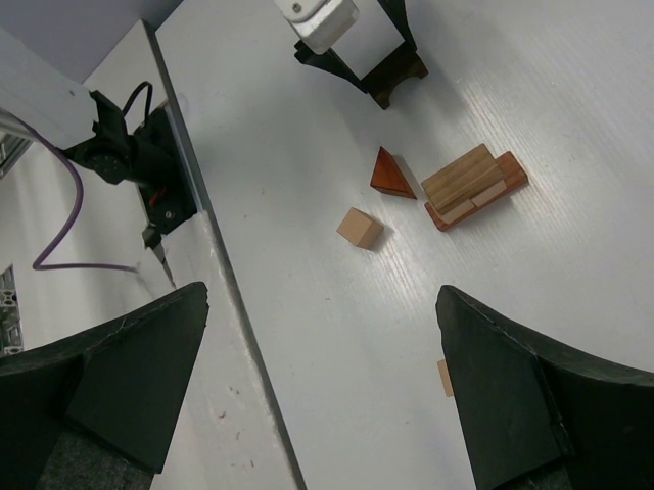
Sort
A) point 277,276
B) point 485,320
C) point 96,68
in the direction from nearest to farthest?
point 485,320 → point 277,276 → point 96,68

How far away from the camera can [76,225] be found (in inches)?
28.04

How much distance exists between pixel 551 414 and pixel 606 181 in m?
0.33

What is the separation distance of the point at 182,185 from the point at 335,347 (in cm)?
31.8

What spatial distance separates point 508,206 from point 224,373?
0.37m

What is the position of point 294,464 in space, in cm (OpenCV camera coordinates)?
(-4.4, 24.1, 43.3)

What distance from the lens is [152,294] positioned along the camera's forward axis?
58.5cm

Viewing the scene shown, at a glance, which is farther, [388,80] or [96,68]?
[96,68]

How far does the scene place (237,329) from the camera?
48.9 cm

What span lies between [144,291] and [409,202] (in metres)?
0.42

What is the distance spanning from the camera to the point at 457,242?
0.38 metres

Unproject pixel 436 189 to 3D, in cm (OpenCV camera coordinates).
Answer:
(8.4, -4.5, 33.5)

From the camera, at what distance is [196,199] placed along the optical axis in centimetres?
55.1

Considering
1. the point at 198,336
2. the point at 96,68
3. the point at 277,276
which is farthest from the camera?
the point at 96,68

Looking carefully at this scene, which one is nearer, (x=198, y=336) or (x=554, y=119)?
(x=198, y=336)

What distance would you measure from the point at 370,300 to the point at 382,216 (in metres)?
0.09

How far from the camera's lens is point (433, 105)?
0.41m

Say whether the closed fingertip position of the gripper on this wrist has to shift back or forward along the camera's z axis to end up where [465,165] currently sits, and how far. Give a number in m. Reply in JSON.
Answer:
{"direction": "forward", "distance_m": 0.177}

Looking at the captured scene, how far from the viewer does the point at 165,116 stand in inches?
23.66

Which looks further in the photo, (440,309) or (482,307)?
(440,309)

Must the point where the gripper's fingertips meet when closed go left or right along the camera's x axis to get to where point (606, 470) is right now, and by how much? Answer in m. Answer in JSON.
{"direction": "right", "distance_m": 0.046}

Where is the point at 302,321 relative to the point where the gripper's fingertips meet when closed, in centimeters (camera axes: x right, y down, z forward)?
(-3.1, 6.9, 30.1)

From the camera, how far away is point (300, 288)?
0.46 metres

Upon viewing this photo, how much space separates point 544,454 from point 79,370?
0.09 m

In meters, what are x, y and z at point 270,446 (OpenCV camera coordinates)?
(-0.072, 0.227, 0.445)

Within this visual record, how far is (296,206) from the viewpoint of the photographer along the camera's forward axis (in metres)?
0.48

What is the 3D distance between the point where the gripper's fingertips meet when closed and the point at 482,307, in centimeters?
5.8
